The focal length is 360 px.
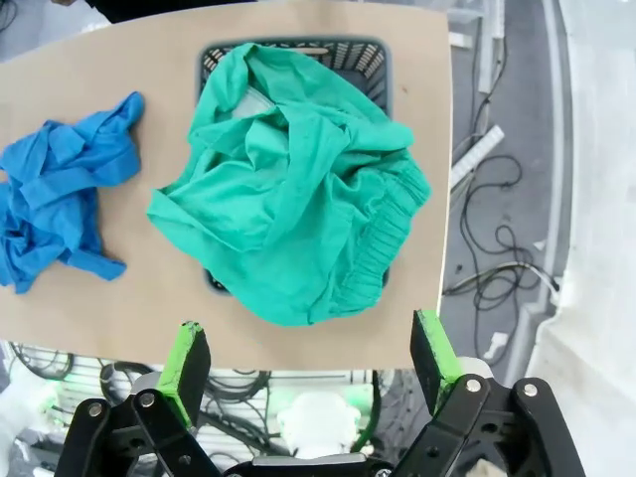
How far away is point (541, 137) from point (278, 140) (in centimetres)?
157.8

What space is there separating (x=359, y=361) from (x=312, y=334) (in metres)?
0.095

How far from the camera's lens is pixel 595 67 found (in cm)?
106.3

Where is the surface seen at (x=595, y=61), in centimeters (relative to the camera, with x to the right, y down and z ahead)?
(118.0, -79.3, 105.1)

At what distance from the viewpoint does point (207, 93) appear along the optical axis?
1.187ft

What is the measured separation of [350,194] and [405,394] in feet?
4.914

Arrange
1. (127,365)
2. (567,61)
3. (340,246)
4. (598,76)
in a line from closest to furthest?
(340,246) → (127,365) → (598,76) → (567,61)

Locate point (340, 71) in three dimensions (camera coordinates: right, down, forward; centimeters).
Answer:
(3.2, -25.2, 47.6)

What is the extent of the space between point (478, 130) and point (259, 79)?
1.277m

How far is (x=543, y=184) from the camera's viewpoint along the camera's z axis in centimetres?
142.2

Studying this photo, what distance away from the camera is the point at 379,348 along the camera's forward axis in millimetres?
587

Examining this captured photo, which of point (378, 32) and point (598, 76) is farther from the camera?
point (598, 76)

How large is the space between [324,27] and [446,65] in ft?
0.628

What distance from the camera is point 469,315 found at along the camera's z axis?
1.555 m

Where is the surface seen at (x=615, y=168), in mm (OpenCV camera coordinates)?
(1176, -313, 1056)

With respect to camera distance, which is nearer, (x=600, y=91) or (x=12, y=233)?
(x=12, y=233)

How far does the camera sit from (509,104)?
1346 mm

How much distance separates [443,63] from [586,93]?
4.138 ft

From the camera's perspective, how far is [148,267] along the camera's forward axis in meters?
0.546

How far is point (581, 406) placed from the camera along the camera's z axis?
107.5 cm

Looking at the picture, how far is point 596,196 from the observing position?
3.884 ft

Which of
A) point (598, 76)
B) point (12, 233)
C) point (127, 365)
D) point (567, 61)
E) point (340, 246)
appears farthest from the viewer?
point (567, 61)

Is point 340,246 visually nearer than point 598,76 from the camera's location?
Yes
